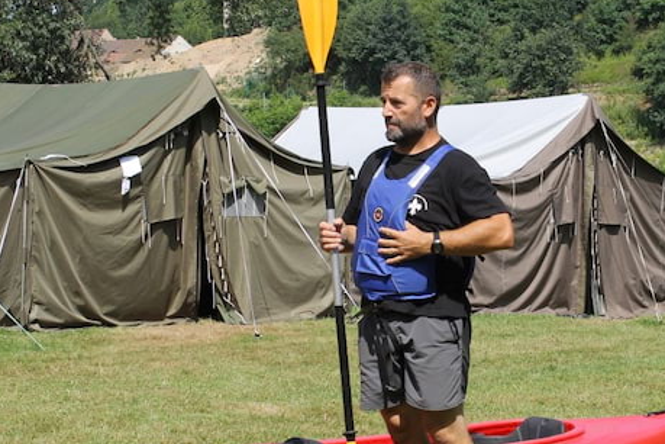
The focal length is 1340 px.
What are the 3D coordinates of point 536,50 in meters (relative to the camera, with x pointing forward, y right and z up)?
(52.83, 8.12, 6.83)

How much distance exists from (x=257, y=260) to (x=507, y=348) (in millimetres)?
3434

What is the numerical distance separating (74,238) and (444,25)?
54189 mm

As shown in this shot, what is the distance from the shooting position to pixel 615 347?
12069 mm

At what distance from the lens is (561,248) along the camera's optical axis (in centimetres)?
1587

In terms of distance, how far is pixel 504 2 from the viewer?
2626 inches

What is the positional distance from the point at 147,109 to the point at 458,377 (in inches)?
397

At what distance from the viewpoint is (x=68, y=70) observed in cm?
2904

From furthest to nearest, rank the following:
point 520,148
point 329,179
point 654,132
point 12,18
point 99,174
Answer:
point 654,132 → point 12,18 → point 520,148 → point 99,174 → point 329,179

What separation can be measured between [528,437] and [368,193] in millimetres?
1646

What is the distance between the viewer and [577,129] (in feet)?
51.4

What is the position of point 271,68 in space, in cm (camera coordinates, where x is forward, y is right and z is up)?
(6592, -298, 750)

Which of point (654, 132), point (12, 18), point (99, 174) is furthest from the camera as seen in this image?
point (654, 132)

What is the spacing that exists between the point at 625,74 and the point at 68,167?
44.6 meters

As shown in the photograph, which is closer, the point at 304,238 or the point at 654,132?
the point at 304,238

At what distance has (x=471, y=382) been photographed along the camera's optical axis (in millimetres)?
9550

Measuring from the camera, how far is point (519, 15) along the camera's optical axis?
61024 mm

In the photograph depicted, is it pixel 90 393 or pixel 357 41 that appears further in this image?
pixel 357 41

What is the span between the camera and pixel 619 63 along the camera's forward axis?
186 feet

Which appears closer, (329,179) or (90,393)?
(329,179)

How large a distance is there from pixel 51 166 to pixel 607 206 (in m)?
6.68

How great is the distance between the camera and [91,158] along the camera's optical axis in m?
13.2

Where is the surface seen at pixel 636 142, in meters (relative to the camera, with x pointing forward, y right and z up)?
(47.40, 10.89, 2.83)
